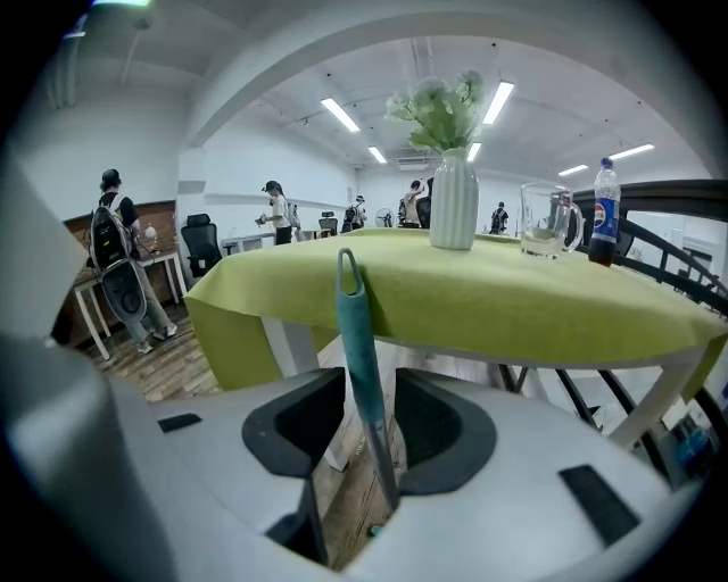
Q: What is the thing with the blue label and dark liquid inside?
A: A bottle of Pepsi
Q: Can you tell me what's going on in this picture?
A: A gripper holds a teal handle in front of a table with a green cloth, a vase of flowers, a glass mug and a soda bottle, while several people stand around the room behind it.
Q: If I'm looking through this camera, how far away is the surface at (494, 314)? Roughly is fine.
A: Looks like 79 mm.
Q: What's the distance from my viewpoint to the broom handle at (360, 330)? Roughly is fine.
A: Depth: 103 mm.
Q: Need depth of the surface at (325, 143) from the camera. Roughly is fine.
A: Roughly 3799 mm.
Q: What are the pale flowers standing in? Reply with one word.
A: Vase
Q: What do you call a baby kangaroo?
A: A joey
